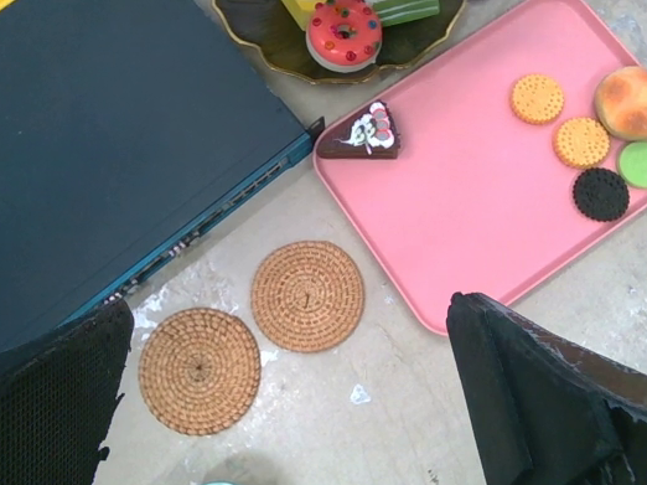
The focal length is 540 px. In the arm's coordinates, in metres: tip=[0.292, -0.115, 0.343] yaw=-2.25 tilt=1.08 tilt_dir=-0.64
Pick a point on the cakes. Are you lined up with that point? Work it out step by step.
Cakes: at (345, 27)
Spot straight below the gripper: (341, 338)
Error right in the picture ≈ 0.005 m
Error up in the picture ≈ 0.264 m
Picture right, in the arm's axes = (cos(yaw), sin(yaw)) = (cos(-2.25), sin(-2.25)) = (-0.628, -0.778)
Picture up, in the arm's axes = (-sin(yaw), cos(yaw)) = (0.778, -0.628)
Move = error right * picture right + error up * picture up = 0.005 * (-0.628, -0.778) + 0.264 * (0.778, -0.628) = (0.202, -0.170) m
Goal = tip + move = (0.292, -0.115) + (0.202, -0.170) = (0.494, -0.285) m
Distance to move = sqrt(0.202^2 + (-0.170)^2) = 0.264 m
Lined up (within 0.02 m)? 0.264 >= 0.02, so no
